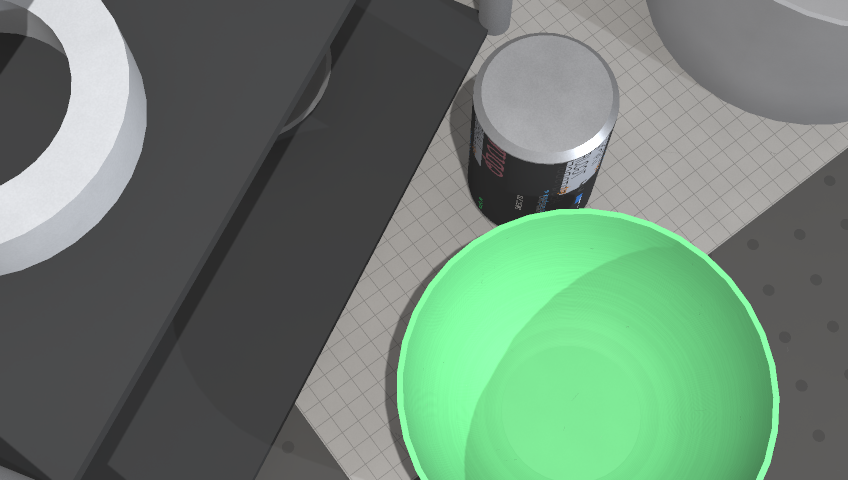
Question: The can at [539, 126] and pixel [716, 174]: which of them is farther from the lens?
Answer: pixel [716, 174]

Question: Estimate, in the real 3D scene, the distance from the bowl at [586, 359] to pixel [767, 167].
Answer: 164mm

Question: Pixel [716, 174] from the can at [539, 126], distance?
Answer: 161mm

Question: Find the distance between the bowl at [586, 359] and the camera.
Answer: 614mm

